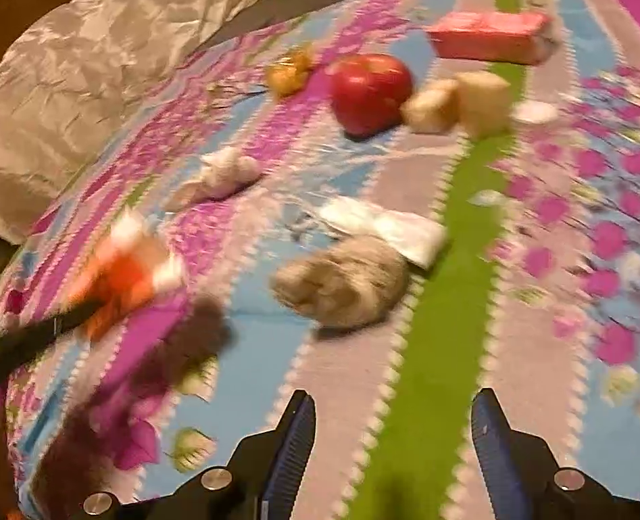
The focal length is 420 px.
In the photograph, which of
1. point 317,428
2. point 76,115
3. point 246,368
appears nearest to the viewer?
point 317,428

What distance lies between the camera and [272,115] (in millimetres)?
485

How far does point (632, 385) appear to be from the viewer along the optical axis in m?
0.134

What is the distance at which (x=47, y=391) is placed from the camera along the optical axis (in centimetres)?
34.9

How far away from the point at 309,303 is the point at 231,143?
13.22 inches

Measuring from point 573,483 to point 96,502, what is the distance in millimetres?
98

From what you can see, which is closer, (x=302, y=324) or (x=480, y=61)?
(x=302, y=324)

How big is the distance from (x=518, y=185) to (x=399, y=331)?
12.0 centimetres

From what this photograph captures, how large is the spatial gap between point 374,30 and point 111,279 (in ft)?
1.730

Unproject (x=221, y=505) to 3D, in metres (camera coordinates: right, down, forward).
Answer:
(-0.021, 0.046, 0.069)

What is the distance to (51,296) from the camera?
49.3 centimetres

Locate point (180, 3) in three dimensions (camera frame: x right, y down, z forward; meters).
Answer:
(-0.612, -1.045, 1.403)

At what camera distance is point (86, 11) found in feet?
4.289

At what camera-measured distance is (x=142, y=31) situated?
142.5 cm

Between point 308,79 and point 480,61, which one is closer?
point 480,61

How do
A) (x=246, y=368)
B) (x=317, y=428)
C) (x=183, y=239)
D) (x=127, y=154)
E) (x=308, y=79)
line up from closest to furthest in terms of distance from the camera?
1. (x=317, y=428)
2. (x=246, y=368)
3. (x=183, y=239)
4. (x=308, y=79)
5. (x=127, y=154)

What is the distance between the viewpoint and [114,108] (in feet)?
4.376

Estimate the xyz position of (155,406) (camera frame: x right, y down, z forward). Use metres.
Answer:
(-0.117, 0.097, 0.258)

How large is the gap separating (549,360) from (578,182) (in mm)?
121

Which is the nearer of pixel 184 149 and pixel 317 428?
pixel 317 428

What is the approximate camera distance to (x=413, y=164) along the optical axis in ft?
0.971

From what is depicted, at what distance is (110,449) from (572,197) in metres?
0.353

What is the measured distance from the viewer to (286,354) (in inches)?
9.29
